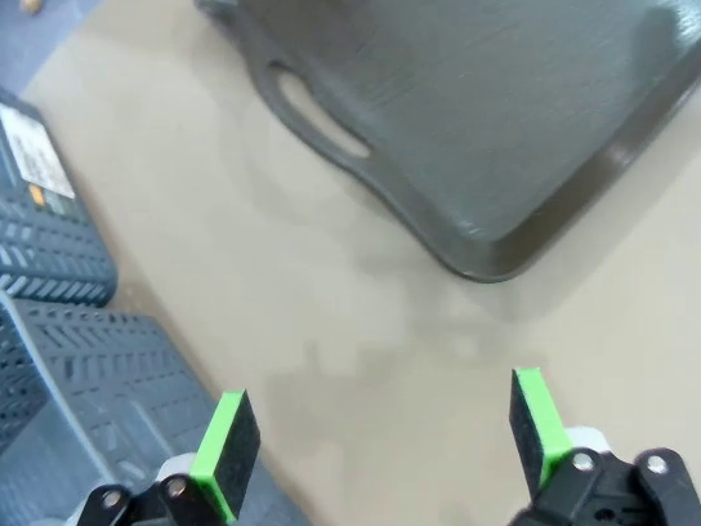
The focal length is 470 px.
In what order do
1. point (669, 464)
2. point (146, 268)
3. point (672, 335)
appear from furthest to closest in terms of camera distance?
point (146, 268) > point (672, 335) > point (669, 464)

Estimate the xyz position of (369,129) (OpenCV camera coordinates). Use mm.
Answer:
(11, -78, 265)

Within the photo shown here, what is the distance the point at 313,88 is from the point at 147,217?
13.7 centimetres

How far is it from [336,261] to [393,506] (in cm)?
14.9

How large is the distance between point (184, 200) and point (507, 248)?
197 mm

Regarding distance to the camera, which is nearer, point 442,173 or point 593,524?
point 593,524

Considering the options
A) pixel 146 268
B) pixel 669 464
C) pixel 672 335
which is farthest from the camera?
pixel 146 268

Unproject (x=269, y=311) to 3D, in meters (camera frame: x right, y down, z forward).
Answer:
(-0.047, 0.028, 0.271)

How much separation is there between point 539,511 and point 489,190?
0.200m

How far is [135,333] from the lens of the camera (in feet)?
0.805

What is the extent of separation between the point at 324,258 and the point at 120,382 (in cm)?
13.1

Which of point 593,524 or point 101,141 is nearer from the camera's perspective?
point 593,524

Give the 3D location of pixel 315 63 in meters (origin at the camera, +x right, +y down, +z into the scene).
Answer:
(-0.022, -0.124, 0.274)

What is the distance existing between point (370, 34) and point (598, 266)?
0.640ft

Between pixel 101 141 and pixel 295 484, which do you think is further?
pixel 101 141

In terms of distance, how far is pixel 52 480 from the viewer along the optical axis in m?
0.285

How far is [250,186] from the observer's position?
27.9 cm

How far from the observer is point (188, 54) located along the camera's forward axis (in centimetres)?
29.5

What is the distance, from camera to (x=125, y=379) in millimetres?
204

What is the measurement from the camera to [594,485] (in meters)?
0.082

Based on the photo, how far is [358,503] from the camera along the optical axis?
25.4 cm

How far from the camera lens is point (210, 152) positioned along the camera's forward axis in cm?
28.5

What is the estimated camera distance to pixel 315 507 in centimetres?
25.9
